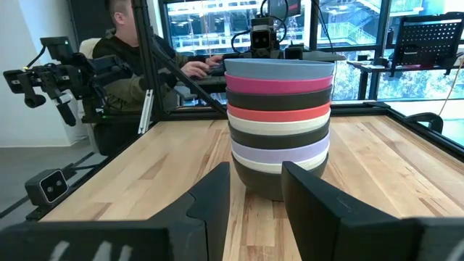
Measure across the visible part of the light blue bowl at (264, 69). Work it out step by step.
True size ≈ 13.3 cm
Opposite edges: (225, 68), (332, 71)
Size in pixels = √((332 − 225)² + (71 − 68)²) = 107 px
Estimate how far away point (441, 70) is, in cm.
212.7
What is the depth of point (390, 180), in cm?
41.0
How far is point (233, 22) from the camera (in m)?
3.40
